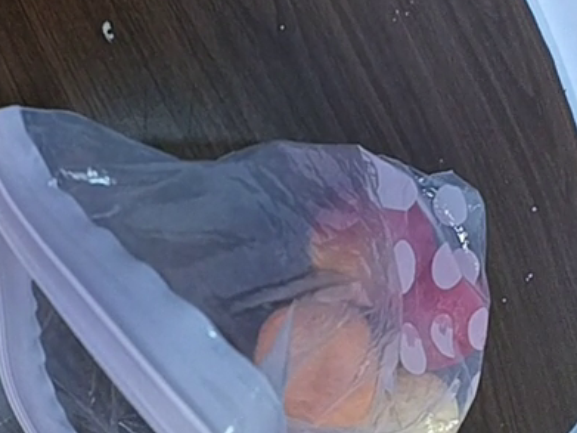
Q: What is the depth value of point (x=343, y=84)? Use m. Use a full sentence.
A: The camera is separated from point (x=343, y=84) by 0.318 m.
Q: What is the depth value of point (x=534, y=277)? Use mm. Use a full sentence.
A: Measured from the camera, point (x=534, y=277) is 406 mm away.
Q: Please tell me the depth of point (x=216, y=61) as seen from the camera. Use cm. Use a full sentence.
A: Looking through the camera, point (x=216, y=61) is about 28.5 cm away.
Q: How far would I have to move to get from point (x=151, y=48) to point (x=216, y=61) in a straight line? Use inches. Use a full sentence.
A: The segment joining point (x=151, y=48) and point (x=216, y=61) has a length of 1.6 in.
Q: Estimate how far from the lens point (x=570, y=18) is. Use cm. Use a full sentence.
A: From the viewpoint of this photo, point (x=570, y=18) is 38.8 cm away.
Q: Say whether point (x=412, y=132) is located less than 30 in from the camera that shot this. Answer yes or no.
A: yes
